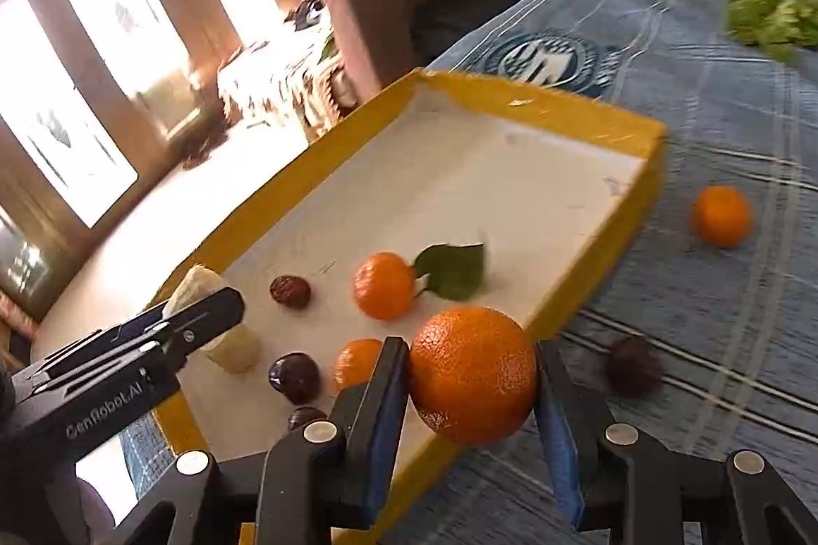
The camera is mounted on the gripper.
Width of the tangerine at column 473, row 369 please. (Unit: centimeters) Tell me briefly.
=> About 3.1 cm across.
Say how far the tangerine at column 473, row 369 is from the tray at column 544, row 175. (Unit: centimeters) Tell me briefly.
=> Roughly 21.0 cm in a straight line.
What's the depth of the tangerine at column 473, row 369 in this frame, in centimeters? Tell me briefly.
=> 9.6 cm or so.
